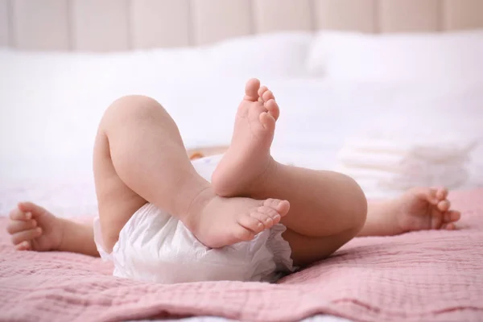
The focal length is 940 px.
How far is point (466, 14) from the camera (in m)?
1.894
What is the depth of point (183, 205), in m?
0.869
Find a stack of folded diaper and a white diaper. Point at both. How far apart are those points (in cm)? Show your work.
Stack of folded diaper: at (406, 161), depth ≈ 135.5 cm
White diaper: at (187, 255), depth ≈ 86.7 cm
Gap across the image ≈ 29.8 cm
Depth gap = 135.5 − 86.7 = 48.8 cm
Straight-line distance = √(gap across the image² + depth gap²) = √(29.8² + 48.8²) = 57.2 cm
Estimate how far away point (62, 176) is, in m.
1.478
